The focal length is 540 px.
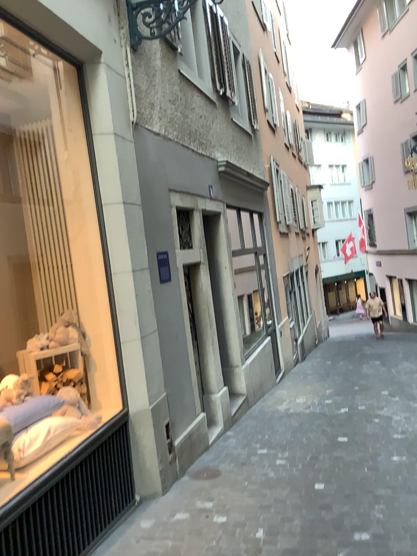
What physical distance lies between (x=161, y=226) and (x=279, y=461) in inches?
89.3

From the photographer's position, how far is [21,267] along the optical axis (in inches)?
183

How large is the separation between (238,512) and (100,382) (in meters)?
1.38

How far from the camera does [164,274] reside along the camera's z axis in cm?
486

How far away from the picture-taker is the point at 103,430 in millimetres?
3688

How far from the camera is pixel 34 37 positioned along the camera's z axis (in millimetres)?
3488

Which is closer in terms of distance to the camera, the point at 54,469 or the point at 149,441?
the point at 54,469

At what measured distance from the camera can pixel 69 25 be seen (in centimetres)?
361

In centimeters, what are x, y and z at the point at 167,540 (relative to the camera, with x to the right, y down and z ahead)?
(-25, 162, 338)

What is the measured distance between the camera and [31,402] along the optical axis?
338 cm

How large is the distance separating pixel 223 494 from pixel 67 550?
50.2 inches

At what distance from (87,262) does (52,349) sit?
2.29 ft

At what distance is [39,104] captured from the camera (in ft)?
14.5

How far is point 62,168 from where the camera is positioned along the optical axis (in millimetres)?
4207

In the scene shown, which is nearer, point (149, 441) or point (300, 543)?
point (300, 543)

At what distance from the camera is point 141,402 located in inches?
165

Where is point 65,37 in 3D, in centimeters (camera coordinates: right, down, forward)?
(-97, -163, 363)

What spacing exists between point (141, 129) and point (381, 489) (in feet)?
11.2

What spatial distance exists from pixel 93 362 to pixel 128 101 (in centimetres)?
217

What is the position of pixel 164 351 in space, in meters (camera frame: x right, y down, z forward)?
(-0.39, 0.66, 4.87)
